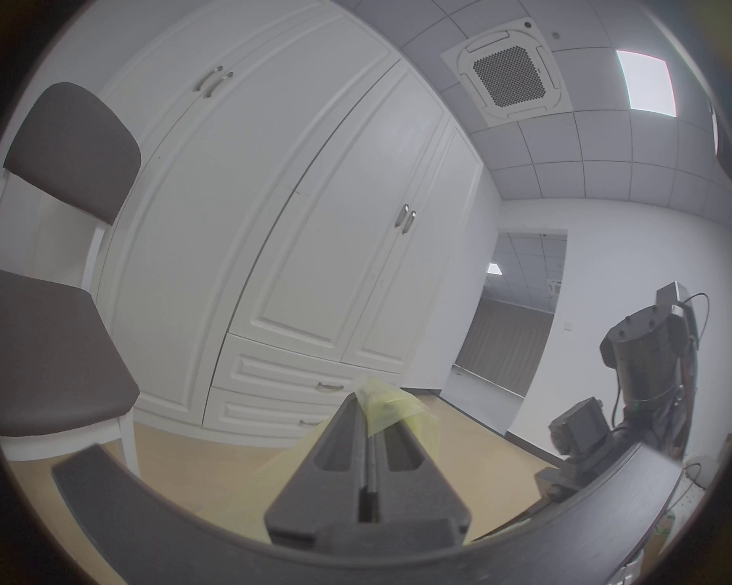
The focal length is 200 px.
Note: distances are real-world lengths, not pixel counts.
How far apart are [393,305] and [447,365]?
188.0 centimetres

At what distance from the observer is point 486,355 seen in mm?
5401

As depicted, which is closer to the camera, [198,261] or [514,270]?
[198,261]

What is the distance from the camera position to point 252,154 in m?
0.418

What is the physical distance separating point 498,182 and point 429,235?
2.407 meters

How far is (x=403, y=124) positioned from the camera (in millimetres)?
646

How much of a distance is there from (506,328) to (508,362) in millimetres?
1132

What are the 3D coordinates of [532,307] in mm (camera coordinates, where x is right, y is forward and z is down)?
(5401, 5243, 456)

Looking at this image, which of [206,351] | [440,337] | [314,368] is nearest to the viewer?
[206,351]

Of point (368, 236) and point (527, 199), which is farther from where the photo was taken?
point (527, 199)

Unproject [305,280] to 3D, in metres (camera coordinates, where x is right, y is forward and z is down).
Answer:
(-0.182, 0.581, -0.038)

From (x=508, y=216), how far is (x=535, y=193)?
1.642 ft

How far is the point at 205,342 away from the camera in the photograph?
17.56 inches

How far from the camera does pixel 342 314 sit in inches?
26.55

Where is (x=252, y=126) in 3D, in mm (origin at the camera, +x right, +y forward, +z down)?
(-311, 392, -458)

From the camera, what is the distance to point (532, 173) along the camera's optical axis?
170.8cm

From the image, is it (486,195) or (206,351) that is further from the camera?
(486,195)

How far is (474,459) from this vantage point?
3.282 ft

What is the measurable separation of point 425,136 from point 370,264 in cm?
65.2

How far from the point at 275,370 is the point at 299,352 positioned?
98mm

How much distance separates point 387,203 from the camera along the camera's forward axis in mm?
685

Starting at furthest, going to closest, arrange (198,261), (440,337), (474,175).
(440,337) → (474,175) → (198,261)

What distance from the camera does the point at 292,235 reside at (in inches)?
20.97
